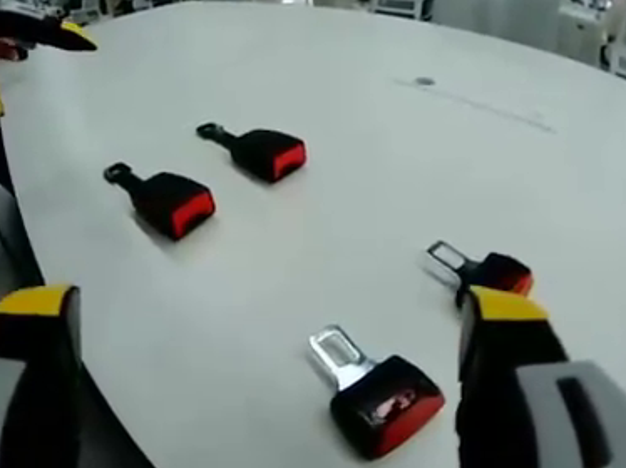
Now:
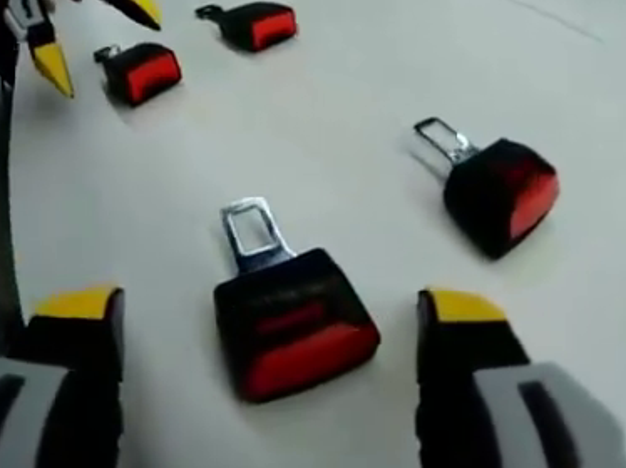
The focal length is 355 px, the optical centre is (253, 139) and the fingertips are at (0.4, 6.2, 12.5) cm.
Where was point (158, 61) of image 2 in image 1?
[196, 199]
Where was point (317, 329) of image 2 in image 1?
[411, 404]
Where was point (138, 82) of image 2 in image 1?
[180, 221]
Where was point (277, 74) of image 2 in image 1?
[296, 205]
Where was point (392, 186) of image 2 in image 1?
[418, 299]
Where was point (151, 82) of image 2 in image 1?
[191, 219]
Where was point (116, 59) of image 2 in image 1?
[143, 188]
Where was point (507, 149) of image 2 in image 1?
[497, 261]
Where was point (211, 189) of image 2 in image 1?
[281, 319]
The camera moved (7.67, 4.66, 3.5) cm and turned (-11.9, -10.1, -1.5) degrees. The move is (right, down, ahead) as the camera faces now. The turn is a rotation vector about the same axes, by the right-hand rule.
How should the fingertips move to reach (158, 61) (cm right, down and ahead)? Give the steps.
In image 1: (196, 199)
Lens distortion: small
Without the rotation = (196, 199) rotated by (11.9, 10.1, 1.5) degrees = (259, 124)
Shift in x = 259 − 158 = 101 px
Pixels from centre = 259 − 253 = 6 px
Depth = (focal length × move right − pixels from centre × move ahead) / shift = (355 × 7.67 − 6 × 3.5) / 101 = (2722.85 − 21) / 101 = 2701.85 / 101 = 26.8 cm
Right of the camera ≈ -7.5 cm
Down from the camera ≈ -6.2 cm
Offset = (right, down, depth) − fingertips = (-7.5, -6.2, 26.8) − (0.4, 6.2, 12.5) = (-7.9, -12.4, 14.3) cm
If I closed now, would that point be between the fingertips? no
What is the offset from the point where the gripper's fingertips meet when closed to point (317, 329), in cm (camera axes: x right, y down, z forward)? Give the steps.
In image 1: (411, 404)
Lens distortion: too large to triangulate
Estimated depth ≈ 9.9 cm
Right of the camera ≈ 2.0 cm
Down from the camera ≈ 6.0 cm
Offset = (right, down, depth) − fingertips = (2.0, 6.0, 9.9) − (0.4, 6.2, 12.5) = (1.6, -0.2, -2.6) cm
If I closed now, would that point be between the fingertips? maybe
